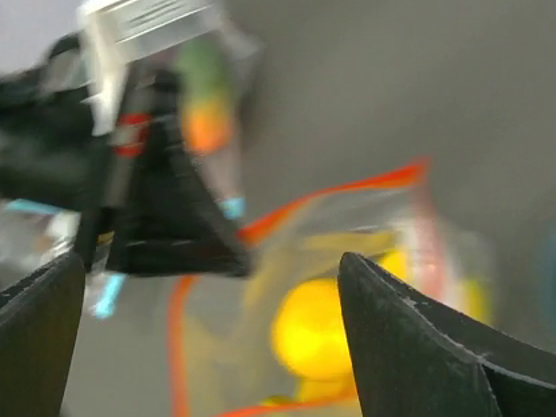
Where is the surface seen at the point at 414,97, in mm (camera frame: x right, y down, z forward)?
(135, -111, 534)

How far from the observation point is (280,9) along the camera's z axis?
619 mm

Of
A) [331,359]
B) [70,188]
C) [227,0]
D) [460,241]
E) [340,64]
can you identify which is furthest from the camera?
[227,0]

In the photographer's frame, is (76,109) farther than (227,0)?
No

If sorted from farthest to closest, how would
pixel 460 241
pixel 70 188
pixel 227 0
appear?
pixel 227 0, pixel 460 241, pixel 70 188

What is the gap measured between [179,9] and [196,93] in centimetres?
33.5

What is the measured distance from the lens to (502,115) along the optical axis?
504mm

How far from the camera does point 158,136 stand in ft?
0.732

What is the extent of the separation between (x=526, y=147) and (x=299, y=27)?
0.275m

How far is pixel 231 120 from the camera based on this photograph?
0.532m

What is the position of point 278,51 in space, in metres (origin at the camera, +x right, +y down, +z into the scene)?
(-0.001, -0.181, 0.600)

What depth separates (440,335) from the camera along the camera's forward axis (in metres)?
0.092

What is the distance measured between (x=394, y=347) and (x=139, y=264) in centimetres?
19.0

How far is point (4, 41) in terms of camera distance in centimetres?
72.6

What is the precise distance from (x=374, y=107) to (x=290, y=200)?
5.06 inches

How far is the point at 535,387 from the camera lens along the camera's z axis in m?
0.065

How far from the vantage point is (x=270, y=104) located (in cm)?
57.9

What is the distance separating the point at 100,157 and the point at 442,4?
1.533 feet

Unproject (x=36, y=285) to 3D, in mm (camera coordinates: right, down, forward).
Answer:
(-52, 17, 109)

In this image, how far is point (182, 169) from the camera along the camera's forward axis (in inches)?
9.59

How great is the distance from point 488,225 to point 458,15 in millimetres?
227

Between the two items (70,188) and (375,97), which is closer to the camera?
(70,188)
